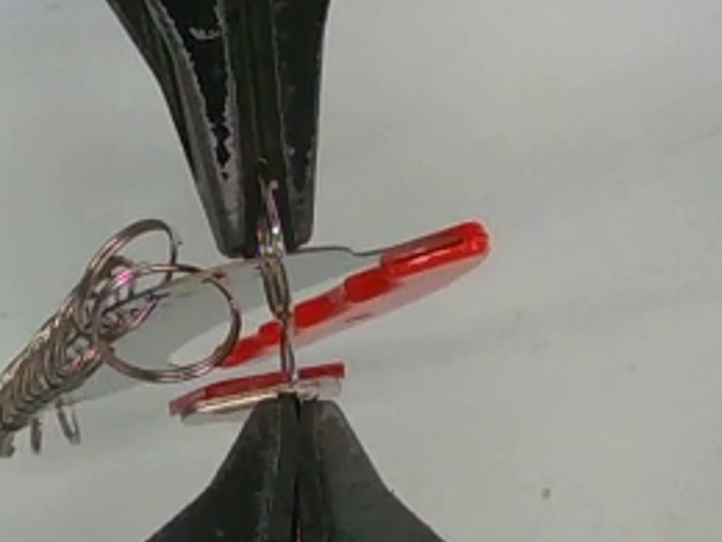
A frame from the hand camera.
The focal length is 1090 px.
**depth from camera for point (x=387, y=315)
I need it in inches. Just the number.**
16.6

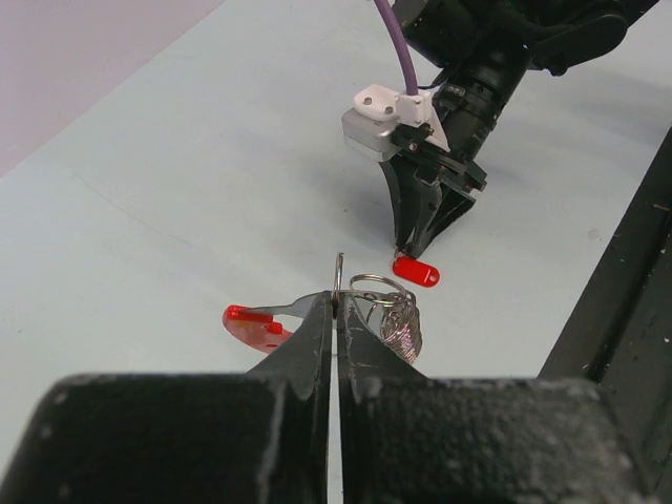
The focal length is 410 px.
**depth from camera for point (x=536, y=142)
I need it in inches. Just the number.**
18.8

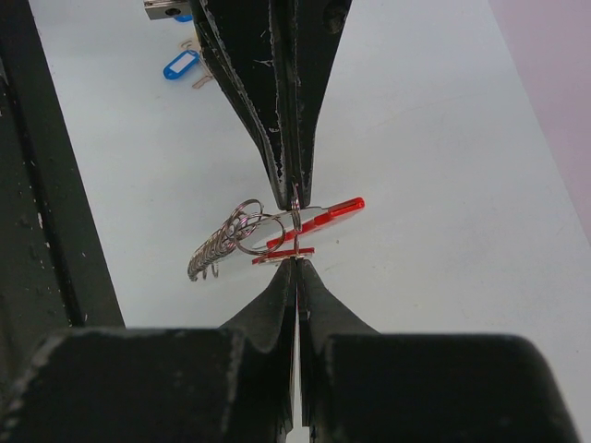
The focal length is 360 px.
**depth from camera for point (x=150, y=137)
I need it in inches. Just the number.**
15.4

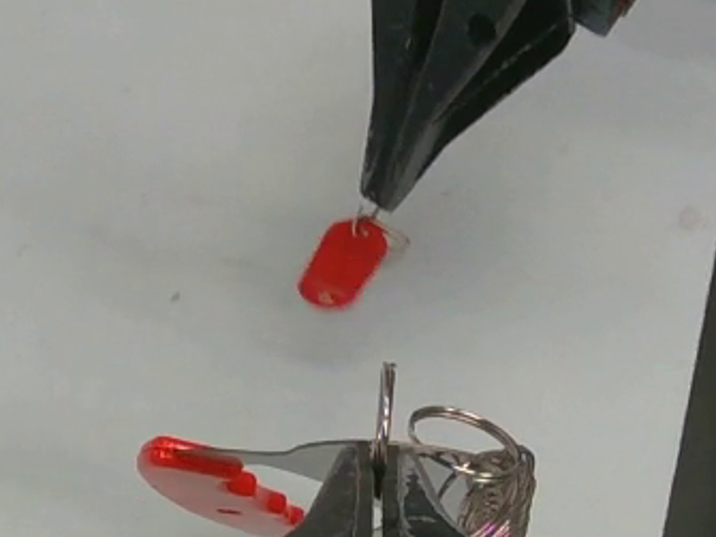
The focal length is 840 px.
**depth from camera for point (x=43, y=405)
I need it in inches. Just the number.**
15.5

